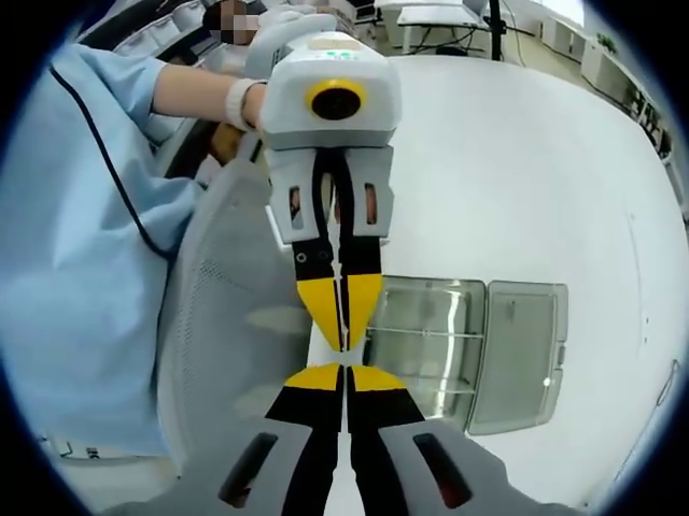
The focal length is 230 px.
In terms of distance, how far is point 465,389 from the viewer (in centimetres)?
18.7

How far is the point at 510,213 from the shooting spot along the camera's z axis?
238mm

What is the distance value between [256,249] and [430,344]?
9.28 inches

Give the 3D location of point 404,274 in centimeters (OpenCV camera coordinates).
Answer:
(7.0, 1.4, 26.3)

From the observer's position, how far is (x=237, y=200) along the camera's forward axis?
0.762 ft

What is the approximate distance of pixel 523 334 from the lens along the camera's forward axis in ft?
0.58

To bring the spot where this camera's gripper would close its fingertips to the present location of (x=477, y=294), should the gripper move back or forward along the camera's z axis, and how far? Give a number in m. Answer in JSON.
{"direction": "forward", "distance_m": 0.078}

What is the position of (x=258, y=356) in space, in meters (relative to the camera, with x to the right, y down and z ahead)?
(-0.118, 0.128, 0.276)

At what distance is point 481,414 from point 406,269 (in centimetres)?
19.1

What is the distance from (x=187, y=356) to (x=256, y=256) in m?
0.15

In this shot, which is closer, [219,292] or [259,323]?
[219,292]

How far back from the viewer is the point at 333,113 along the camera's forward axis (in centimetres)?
9.1

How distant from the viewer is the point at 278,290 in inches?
11.71

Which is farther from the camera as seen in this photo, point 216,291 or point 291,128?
point 216,291

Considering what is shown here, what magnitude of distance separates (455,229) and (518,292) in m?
0.11

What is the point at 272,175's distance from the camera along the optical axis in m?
0.12

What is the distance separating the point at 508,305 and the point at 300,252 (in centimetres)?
21.2

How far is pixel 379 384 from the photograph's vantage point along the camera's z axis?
3.34 inches

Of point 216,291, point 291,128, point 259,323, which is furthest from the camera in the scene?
point 259,323

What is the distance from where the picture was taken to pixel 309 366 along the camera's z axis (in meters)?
0.27

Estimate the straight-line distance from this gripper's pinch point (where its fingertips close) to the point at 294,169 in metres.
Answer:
0.12

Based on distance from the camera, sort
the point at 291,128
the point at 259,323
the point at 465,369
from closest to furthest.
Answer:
the point at 291,128 → the point at 465,369 → the point at 259,323

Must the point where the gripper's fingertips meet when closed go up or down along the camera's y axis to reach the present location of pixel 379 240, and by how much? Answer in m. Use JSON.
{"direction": "up", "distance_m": 0.075}

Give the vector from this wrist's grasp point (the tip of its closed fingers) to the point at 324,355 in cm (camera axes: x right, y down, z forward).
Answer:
(-3.0, 5.2, 13.8)

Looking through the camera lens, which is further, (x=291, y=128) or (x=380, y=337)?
(x=380, y=337)

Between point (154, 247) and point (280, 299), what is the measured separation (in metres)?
0.18

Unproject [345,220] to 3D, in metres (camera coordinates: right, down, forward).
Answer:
(0.000, -0.026, 0.137)
